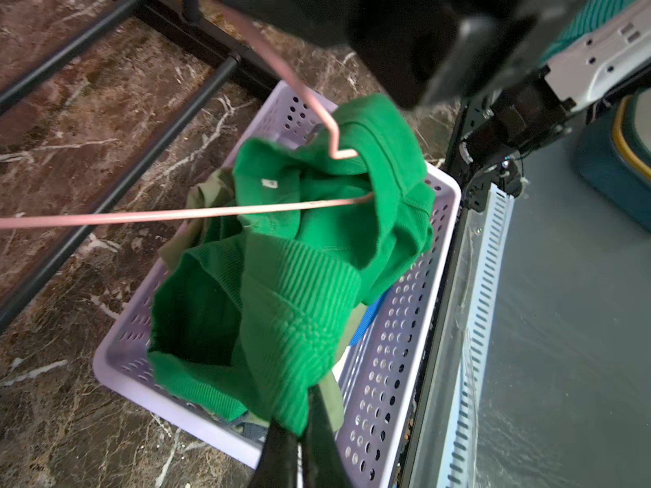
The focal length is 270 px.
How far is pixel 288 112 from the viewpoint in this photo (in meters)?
0.35

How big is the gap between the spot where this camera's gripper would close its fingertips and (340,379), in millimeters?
254

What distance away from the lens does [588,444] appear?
41.6cm

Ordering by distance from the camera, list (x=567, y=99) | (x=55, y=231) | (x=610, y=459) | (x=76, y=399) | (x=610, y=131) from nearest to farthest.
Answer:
(x=76, y=399) < (x=55, y=231) < (x=567, y=99) < (x=610, y=459) < (x=610, y=131)

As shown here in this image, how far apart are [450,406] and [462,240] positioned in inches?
8.58

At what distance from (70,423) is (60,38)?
44.2cm

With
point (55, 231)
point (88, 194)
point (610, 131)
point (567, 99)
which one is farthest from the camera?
point (610, 131)

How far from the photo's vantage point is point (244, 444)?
0.688ft

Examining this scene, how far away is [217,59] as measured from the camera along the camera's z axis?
1.230ft

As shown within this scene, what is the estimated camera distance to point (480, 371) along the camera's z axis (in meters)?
0.39

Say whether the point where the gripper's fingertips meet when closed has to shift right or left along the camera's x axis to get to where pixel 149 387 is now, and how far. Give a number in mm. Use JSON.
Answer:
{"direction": "left", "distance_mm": 126}

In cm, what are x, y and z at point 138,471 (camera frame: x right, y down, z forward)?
(-17.7, 20.1, 24.4)

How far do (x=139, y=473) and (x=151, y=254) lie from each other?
19.9 cm

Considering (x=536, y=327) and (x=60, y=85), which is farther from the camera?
(x=536, y=327)

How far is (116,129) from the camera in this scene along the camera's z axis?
0.32 metres

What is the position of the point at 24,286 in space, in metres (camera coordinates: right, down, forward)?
(-0.277, 0.037, 0.222)

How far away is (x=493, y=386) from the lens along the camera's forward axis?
393mm

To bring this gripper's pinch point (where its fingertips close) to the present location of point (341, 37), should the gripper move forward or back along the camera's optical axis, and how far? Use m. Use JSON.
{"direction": "back", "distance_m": 0.032}

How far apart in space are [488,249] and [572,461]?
270mm

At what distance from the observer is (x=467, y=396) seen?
0.38m

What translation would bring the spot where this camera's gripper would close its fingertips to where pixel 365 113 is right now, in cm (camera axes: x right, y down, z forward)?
(3.5, -12.3, 7.4)

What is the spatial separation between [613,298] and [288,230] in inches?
24.00

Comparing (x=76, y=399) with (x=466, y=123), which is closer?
(x=76, y=399)

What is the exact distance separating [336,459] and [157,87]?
1.462 ft

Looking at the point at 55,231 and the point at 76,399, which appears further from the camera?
the point at 55,231

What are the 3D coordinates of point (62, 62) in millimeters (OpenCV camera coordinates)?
(-321, -208, 294)

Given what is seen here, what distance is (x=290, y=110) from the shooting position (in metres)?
0.35
